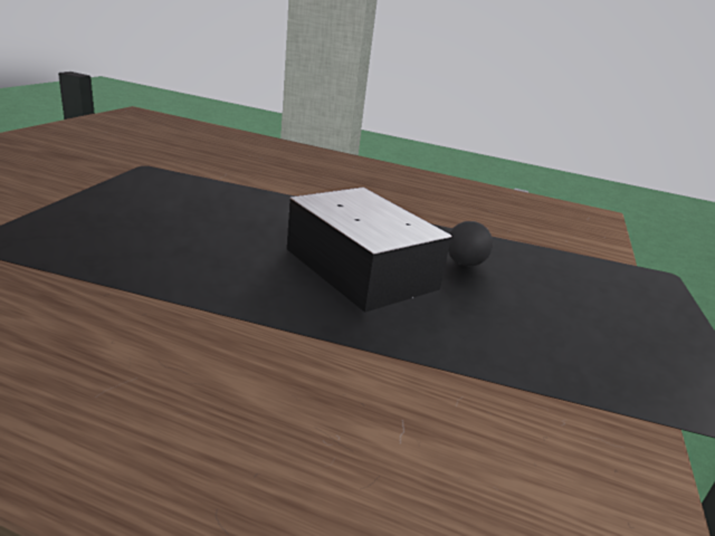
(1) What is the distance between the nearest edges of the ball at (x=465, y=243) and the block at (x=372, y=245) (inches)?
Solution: Around 1.5 inches
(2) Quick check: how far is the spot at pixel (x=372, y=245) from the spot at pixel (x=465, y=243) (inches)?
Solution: Around 4.6 inches
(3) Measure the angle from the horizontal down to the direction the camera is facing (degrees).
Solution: Around 27°
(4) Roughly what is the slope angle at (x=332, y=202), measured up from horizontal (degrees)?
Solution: Around 1°
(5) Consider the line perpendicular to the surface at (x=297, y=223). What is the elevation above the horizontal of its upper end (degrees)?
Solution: Around 0°
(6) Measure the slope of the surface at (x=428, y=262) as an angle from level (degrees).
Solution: Around 90°
